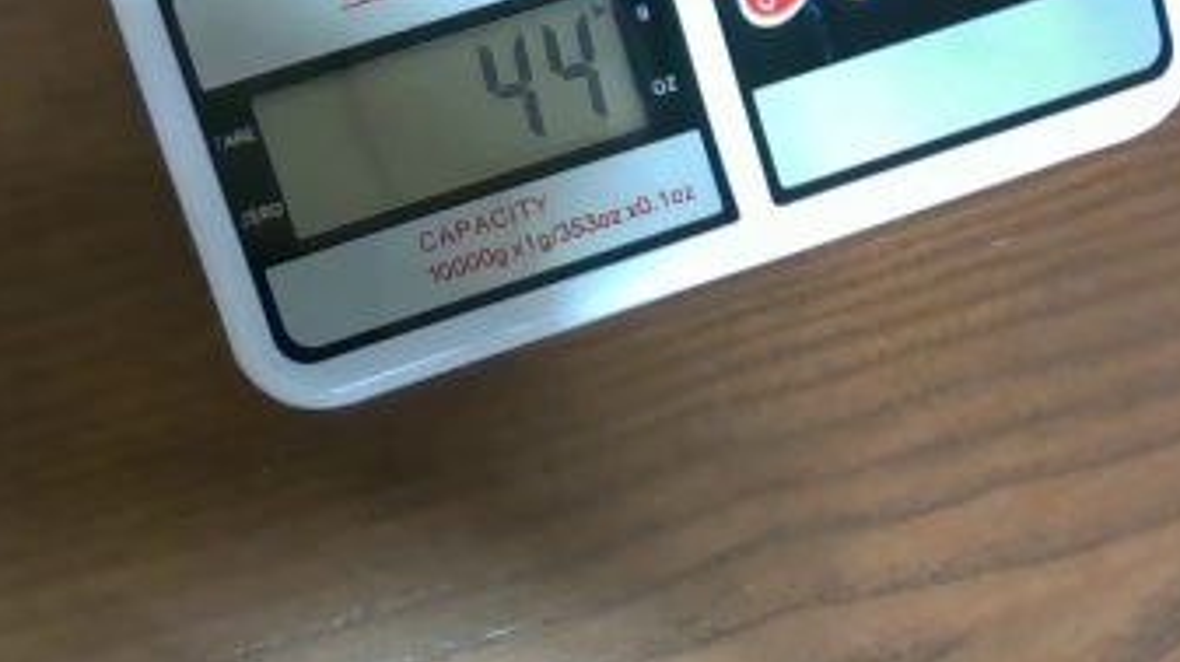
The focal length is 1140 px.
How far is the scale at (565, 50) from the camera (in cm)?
16.7
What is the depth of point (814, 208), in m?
0.163
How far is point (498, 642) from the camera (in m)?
0.169
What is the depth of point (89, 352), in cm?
16.4
